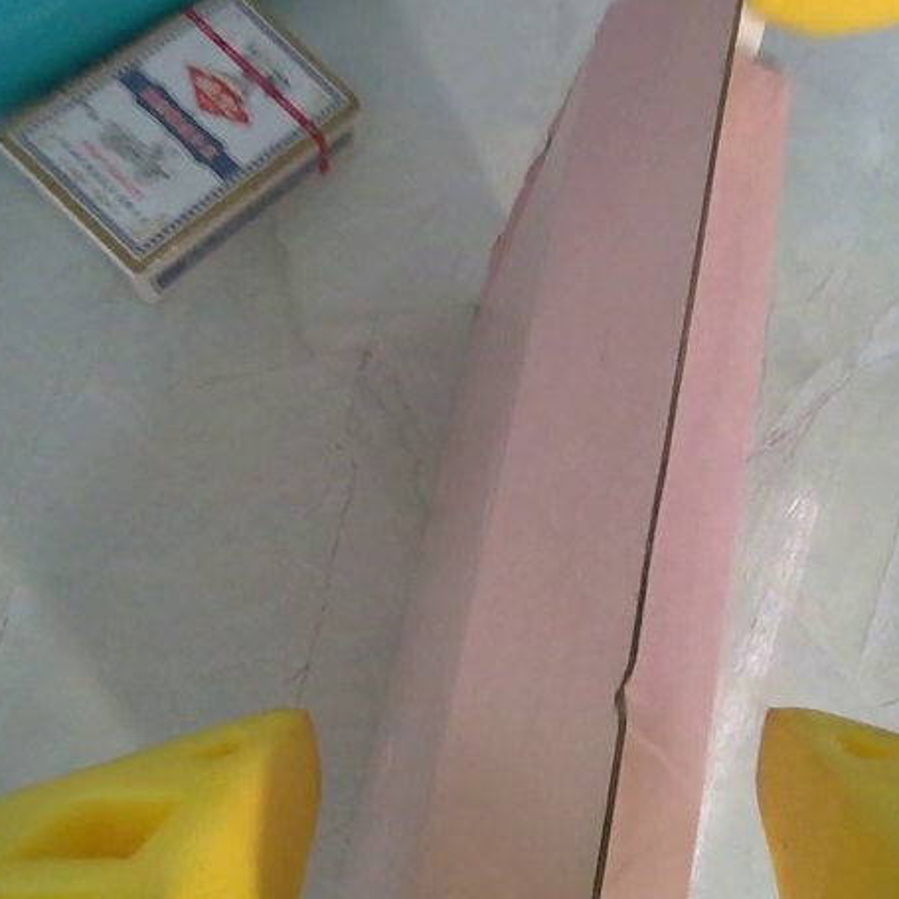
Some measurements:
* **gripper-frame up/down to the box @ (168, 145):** 5.6 centimetres up
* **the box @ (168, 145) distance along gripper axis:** 17.5 centimetres
